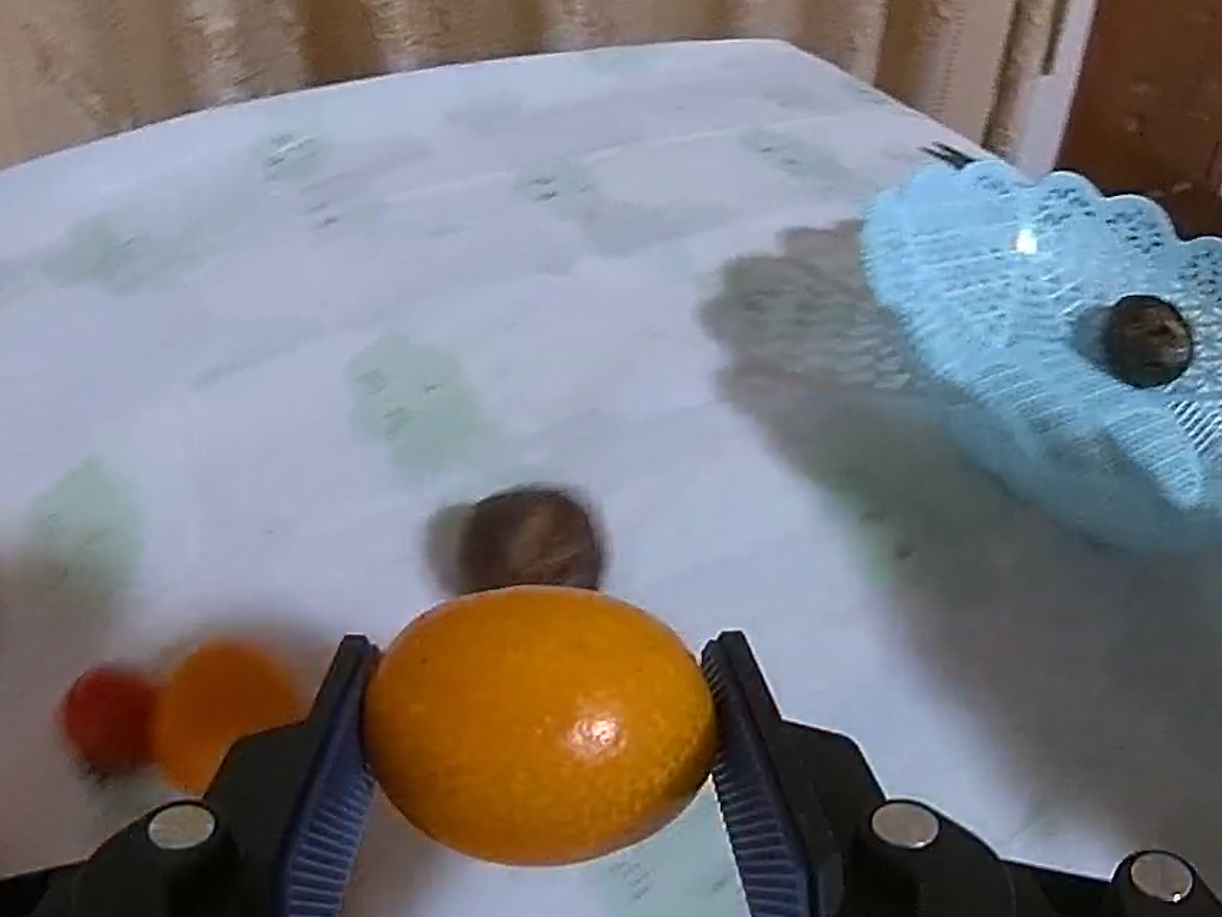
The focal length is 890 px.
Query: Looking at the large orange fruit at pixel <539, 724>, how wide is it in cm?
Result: The large orange fruit at pixel <539, 724>: about 4.2 cm.
